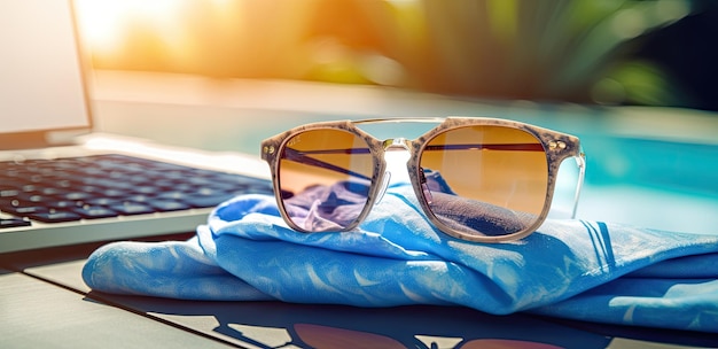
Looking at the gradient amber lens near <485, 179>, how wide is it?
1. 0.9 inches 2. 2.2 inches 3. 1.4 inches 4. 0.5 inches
2. 2.2 inches

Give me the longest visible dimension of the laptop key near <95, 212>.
0.8 inches

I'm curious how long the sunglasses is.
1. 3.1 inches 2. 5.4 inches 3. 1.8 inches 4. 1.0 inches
2. 5.4 inches

